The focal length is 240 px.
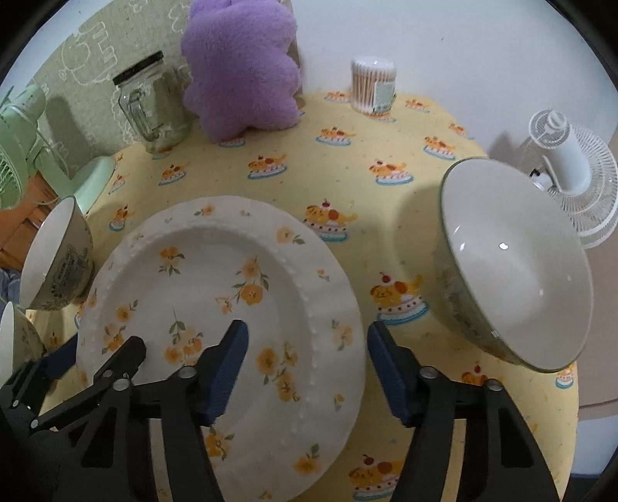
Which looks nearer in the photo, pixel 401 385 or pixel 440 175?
pixel 401 385

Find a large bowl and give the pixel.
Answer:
(53, 258)

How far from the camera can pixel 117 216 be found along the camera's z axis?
212 mm

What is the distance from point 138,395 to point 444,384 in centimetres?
11.0

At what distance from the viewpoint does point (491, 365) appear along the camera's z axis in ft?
0.377

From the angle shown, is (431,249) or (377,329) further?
(431,249)

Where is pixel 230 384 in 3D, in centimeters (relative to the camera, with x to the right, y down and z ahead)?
(-3.2, 4.9, 8.6)

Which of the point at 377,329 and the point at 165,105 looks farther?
the point at 165,105

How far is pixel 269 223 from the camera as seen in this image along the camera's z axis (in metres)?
0.141

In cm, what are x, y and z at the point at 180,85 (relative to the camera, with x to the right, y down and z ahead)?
(-16.8, -23.7, 21.4)

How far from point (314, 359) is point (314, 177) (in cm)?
15.2

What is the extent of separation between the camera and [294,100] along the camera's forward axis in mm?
220

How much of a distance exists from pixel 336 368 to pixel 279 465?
5.6cm

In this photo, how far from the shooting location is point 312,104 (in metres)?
0.268

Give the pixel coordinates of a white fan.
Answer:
(572, 170)

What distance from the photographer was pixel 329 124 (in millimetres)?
240

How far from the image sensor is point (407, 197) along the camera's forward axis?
181 mm

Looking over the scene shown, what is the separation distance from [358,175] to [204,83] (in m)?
0.194

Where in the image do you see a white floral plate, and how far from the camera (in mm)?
(216, 278), 152 mm

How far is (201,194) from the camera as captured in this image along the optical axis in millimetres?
204
